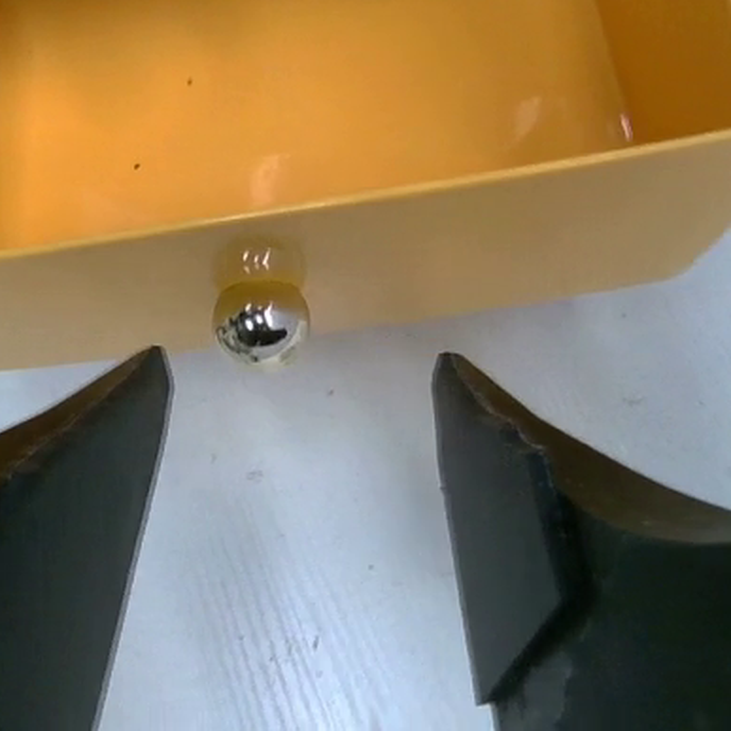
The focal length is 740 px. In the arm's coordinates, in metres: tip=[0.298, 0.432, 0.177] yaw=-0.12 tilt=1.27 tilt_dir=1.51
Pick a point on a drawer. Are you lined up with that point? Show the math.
Drawer: pixel (420, 70)
Spot straight below the gripper: (381, 473)
Error right in the picture ≈ 0.025 m
Error up in the picture ≈ 0.108 m
Picture right, in the arm's axes = (cos(yaw), sin(yaw)) = (cos(-0.12), sin(-0.12)) = (0.993, -0.120)
Picture up, in the arm's axes = (-sin(yaw), cos(yaw)) = (0.120, 0.993)
Move = error right * picture right + error up * picture up = 0.025 * (0.993, -0.120) + 0.108 * (0.120, 0.993) = (0.038, 0.104) m
Goal = tip + move = (0.298, 0.432) + (0.038, 0.104) = (0.336, 0.536) m
Length of the move = sqrt(0.038^2 + 0.104^2) = 0.111 m
Lined up (within 0.02 m)? 0.111 >= 0.02, so no
